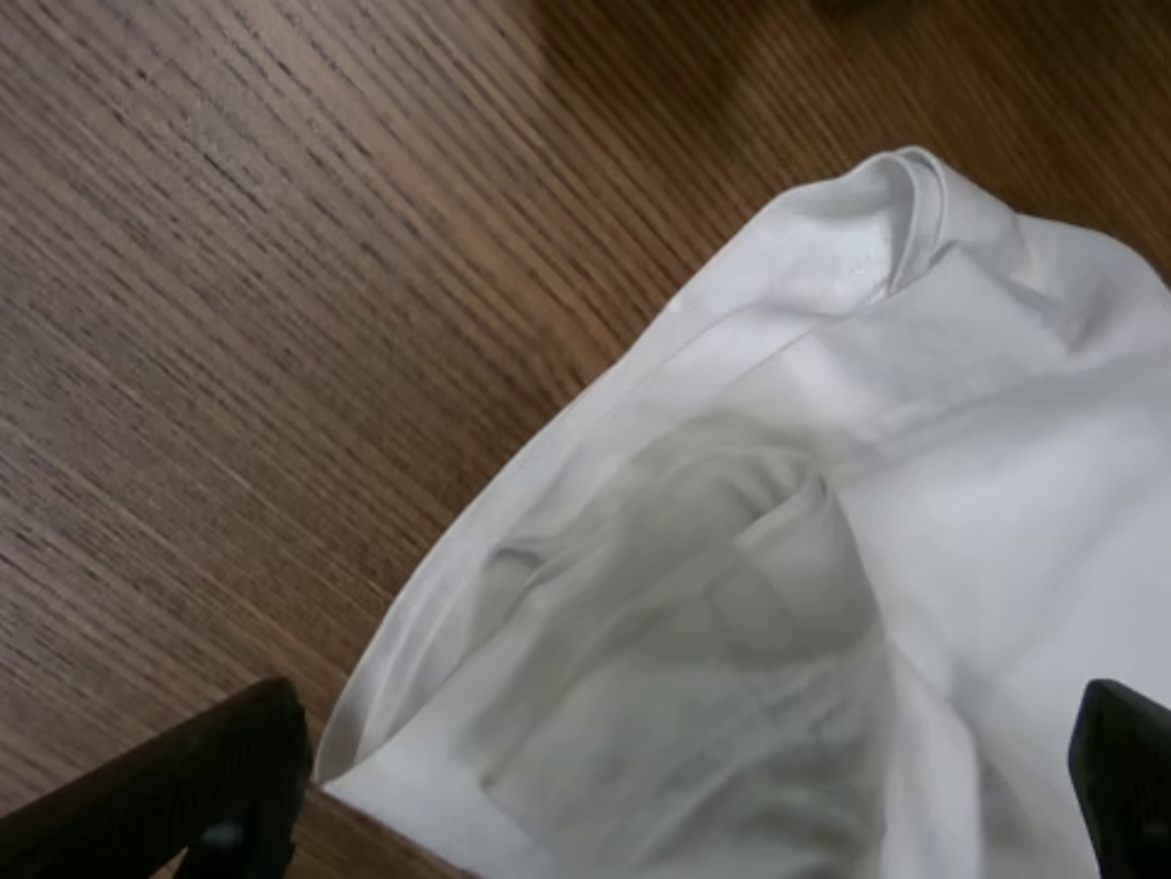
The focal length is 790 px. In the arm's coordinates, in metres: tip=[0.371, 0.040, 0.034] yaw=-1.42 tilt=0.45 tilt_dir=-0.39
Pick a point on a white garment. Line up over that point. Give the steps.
White garment: at (916, 499)
Where the gripper would land: (632, 625)
Offset right in the image ≈ 0.053 m
Offset up in the image ≈ 0.019 m
Image right, in the arm's axes = (cos(yaw), sin(yaw)) = (cos(-1.42), sin(-1.42)) = (0.150, -0.989)
Image up, in the arm's axes = (-sin(yaw), cos(yaw)) = (0.989, 0.150)
Move = offset right × image right + offset up × image up = 0.053 × (0.150, -0.989) + 0.019 × (0.989, 0.150) = (0.027, -0.050) m
Goal = tip + move = (0.371, 0.040) + (0.027, -0.050) = (0.398, -0.010) m
Length of the move = √(0.027² + (-0.050)²) = 0.057 m
Lined up before moving (within 0.02 m)? 0.057 ≥ 0.02, so no
